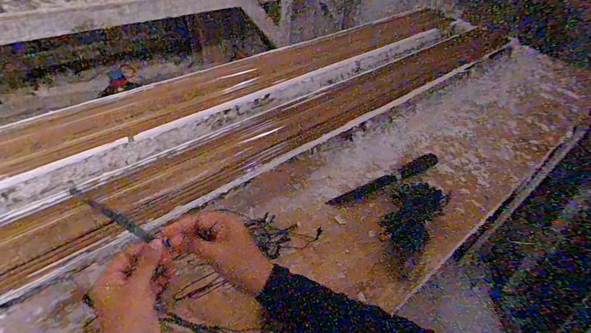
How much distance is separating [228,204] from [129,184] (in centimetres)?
15.2

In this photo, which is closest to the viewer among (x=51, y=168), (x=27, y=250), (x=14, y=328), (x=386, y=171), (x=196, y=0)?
(x=14, y=328)

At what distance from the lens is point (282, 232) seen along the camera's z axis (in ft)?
1.715

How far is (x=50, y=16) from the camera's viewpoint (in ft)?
3.813

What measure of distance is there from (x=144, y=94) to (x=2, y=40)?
2.481 feet

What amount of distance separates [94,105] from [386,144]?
612 millimetres

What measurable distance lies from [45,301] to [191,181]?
23.8 centimetres

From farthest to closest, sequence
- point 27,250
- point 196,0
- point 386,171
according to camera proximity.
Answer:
point 196,0 > point 386,171 > point 27,250

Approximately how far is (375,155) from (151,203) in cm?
42.6

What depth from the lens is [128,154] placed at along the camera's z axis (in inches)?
22.97

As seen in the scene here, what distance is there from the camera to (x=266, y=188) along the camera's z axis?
593mm

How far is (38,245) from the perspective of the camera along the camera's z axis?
1.446 feet

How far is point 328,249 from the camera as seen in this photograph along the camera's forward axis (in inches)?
20.23

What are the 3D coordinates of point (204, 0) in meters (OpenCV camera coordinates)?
(-0.392, -0.713, 1.417)

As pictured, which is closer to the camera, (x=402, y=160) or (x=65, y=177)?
(x=65, y=177)

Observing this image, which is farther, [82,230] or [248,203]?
[248,203]

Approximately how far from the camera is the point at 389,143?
27.67 inches

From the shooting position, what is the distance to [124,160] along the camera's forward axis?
582mm

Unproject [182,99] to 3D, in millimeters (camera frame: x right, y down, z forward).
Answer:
(-276, -163, 806)

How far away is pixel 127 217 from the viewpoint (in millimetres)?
473

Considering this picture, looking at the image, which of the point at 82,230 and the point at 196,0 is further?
the point at 196,0

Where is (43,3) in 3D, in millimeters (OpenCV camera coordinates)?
(-861, -558, 1129)

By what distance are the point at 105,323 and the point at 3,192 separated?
0.277 m
